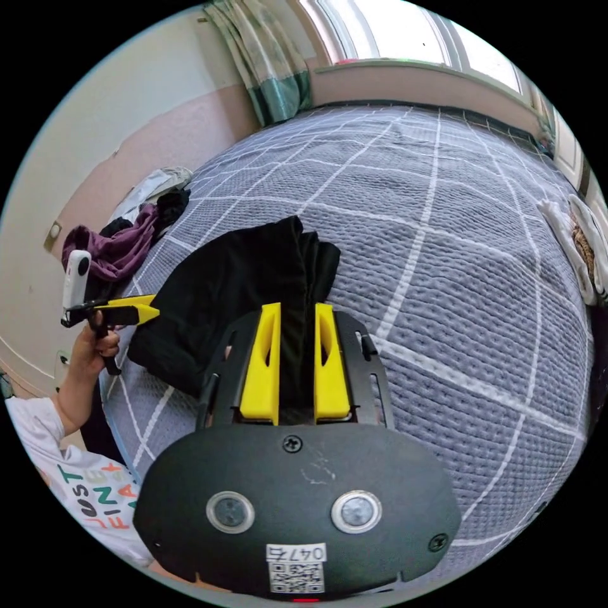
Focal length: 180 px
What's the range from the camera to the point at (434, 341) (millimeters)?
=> The point at (434, 341) sits about 135 mm away.
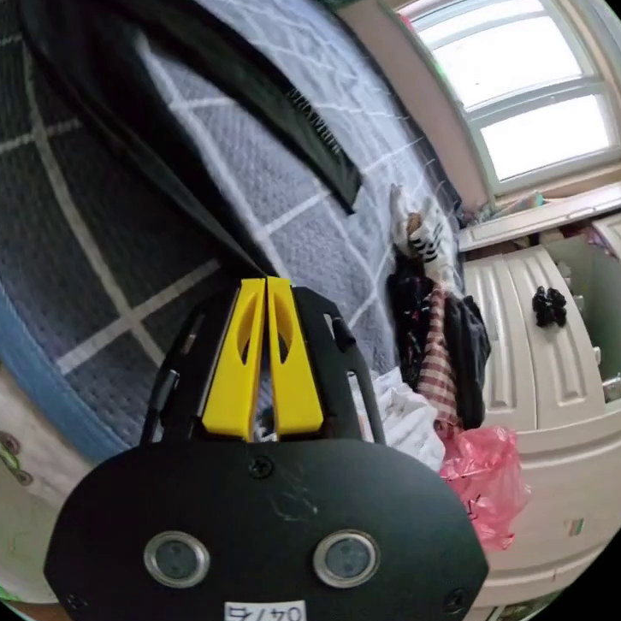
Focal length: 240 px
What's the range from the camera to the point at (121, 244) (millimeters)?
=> The point at (121, 244) sits about 150 mm away.
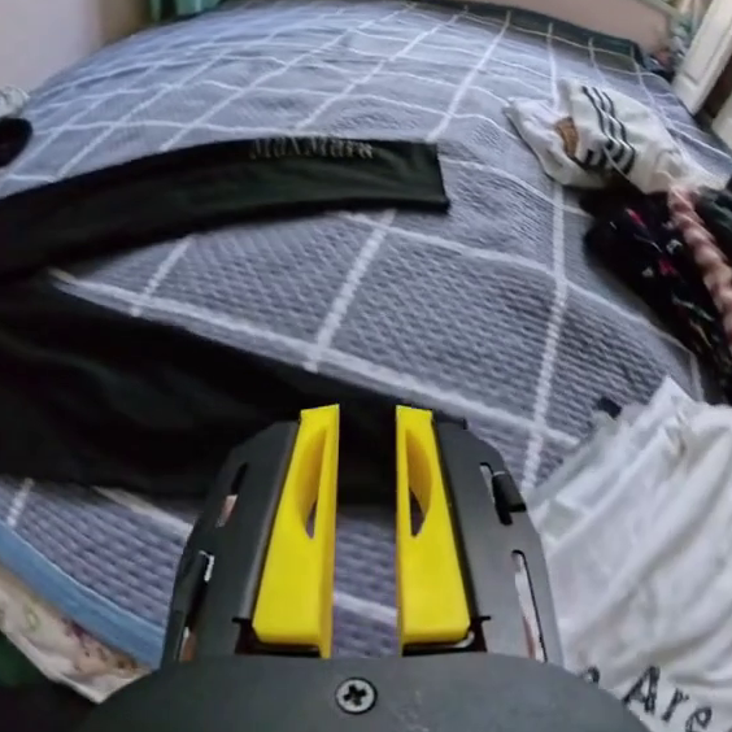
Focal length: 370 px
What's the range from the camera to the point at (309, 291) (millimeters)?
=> The point at (309, 291) sits about 332 mm away.
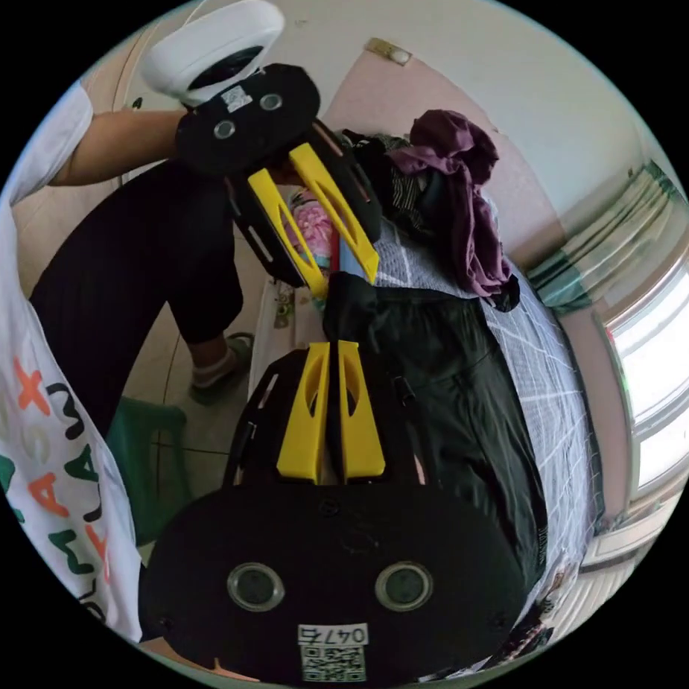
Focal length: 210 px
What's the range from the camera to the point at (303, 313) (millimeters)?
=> The point at (303, 313) sits about 247 mm away.
